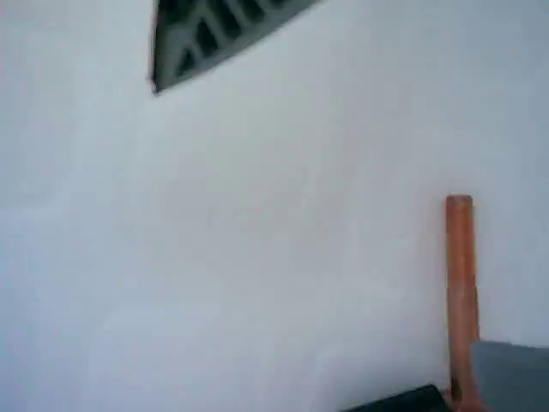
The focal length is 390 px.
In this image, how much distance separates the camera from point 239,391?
0.23 m

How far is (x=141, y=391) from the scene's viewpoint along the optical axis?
0.23 m

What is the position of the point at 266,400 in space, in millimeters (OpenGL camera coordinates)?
(-10, -116, -232)

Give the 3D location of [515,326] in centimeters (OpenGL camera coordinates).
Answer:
(14.3, -7.4, -24.0)

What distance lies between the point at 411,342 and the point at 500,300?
63mm

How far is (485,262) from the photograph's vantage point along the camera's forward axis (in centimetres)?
24.9

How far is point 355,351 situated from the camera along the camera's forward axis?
23.8 cm

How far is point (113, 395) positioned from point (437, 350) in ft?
0.65

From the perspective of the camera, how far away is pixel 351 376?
235 millimetres

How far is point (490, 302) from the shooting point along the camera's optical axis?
24.4 cm

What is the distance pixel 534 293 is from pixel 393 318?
0.299 ft

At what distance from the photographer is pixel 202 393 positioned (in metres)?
0.23

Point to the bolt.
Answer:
(460, 293)

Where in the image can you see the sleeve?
(403, 402)

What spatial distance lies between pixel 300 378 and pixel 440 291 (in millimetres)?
103

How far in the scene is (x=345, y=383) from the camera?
234mm
